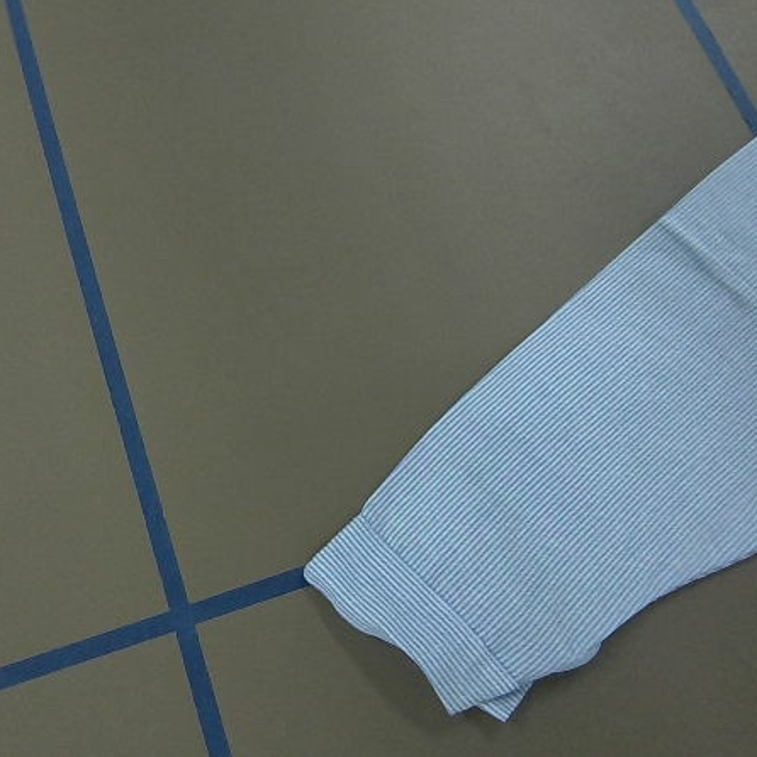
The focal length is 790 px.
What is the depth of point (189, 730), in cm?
36.8
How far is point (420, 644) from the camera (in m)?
0.367
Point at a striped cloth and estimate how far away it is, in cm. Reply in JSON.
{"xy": [637, 450], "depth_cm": 40.4}
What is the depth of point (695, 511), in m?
0.395
